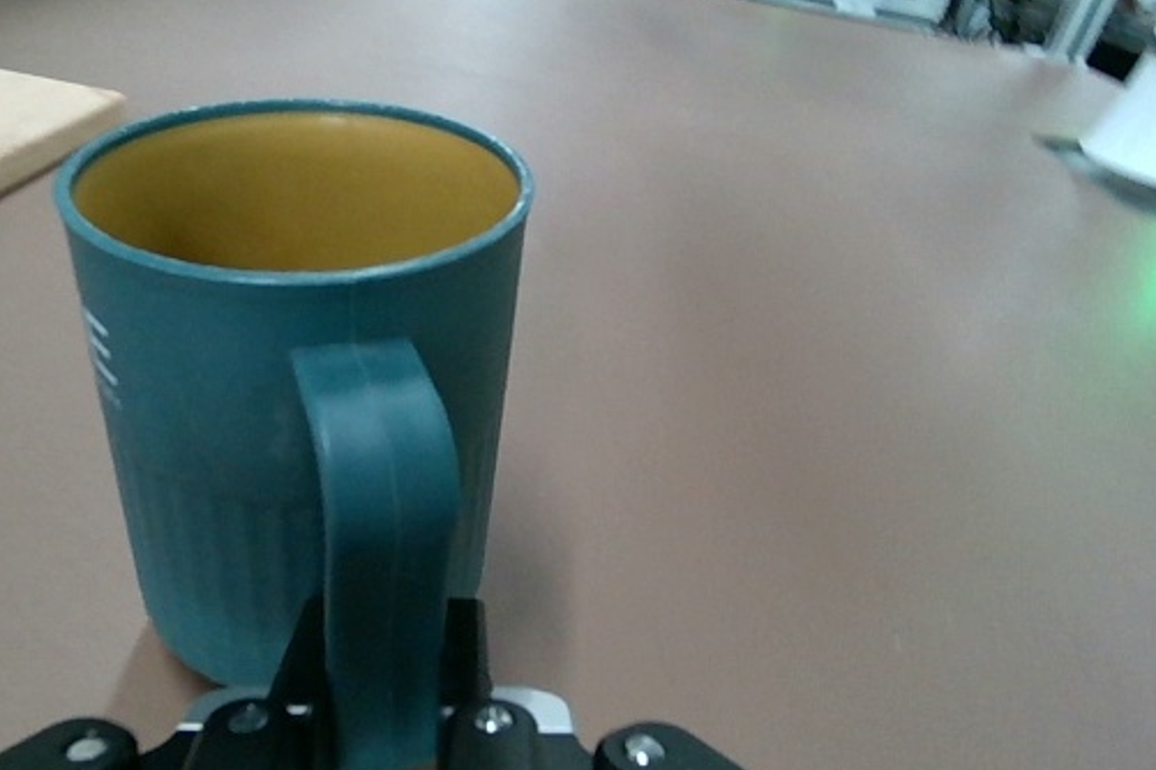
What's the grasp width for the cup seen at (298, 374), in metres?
0.068 metres
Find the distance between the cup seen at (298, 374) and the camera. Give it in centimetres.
12.2 centimetres
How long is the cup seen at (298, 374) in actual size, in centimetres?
11.2 centimetres
